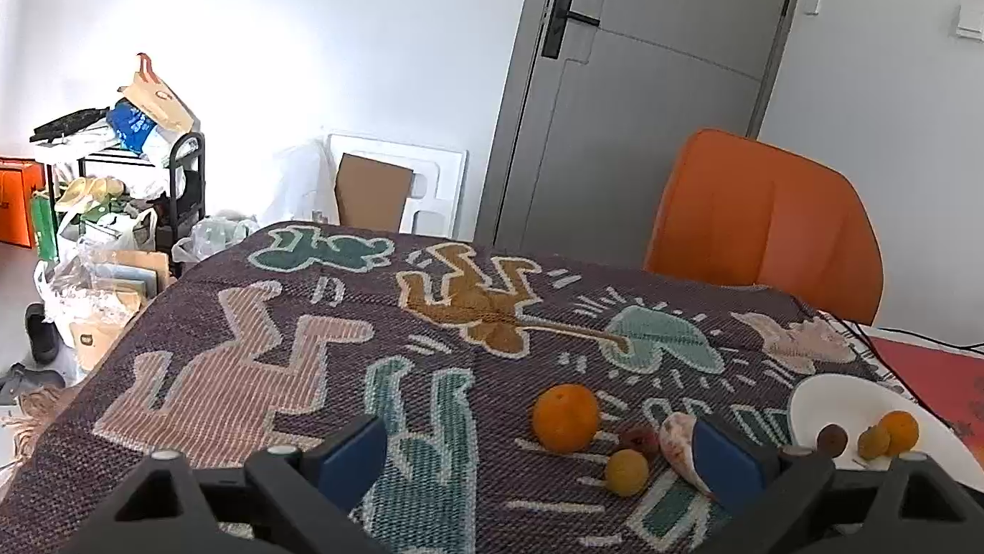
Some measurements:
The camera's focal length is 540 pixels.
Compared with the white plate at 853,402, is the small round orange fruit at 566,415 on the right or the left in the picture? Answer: Left
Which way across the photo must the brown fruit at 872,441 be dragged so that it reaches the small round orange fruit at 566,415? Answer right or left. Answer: Left
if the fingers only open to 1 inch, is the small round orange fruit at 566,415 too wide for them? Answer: Yes
